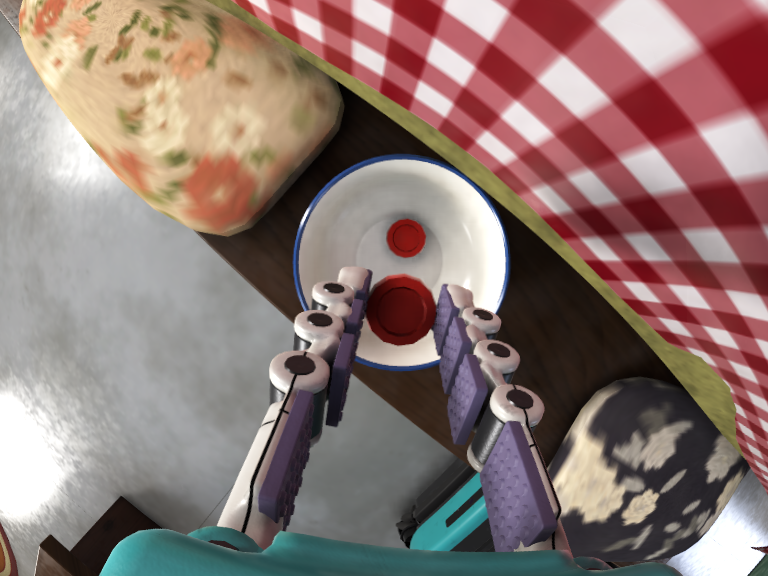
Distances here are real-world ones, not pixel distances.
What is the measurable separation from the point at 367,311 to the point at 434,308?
0.093 ft

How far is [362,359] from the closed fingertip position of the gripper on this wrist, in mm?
125

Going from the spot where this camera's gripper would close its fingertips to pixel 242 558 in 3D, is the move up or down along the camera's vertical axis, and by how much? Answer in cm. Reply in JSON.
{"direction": "down", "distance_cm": 1.9}

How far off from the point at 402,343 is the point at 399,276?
29 mm

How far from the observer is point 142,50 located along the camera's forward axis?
0.227 meters

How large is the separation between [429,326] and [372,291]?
0.029 metres

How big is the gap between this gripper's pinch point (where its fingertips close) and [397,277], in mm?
21

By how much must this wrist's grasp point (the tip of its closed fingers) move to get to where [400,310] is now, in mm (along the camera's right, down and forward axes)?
(0, -3, 15)

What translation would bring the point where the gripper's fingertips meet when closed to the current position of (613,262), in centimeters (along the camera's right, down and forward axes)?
(11.9, -2.7, 3.7)

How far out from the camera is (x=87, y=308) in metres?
0.768

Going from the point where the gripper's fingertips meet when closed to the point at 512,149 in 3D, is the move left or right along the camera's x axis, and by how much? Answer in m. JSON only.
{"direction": "right", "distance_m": 0.053}

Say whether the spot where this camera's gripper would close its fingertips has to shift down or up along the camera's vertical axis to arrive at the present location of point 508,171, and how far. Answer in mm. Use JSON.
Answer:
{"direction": "up", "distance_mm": 75}

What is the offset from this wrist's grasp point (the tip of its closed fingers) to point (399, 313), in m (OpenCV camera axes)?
(-0.001, -0.002, 0.016)

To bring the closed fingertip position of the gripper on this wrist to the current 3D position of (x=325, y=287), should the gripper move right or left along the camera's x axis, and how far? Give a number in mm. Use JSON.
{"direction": "left", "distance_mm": 28}

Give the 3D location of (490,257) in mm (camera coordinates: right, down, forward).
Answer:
(78, -22, 276)

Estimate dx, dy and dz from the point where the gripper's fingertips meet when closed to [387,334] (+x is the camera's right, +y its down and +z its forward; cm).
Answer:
(-0.6, 0.7, 1.5)

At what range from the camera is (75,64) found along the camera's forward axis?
0.224 meters

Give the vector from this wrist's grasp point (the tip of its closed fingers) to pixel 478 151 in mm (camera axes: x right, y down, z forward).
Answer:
(44, -87, 47)

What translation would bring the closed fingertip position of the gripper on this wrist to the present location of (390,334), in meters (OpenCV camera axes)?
(-0.005, 0.007, 0.015)

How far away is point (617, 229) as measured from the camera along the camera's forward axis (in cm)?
15.5
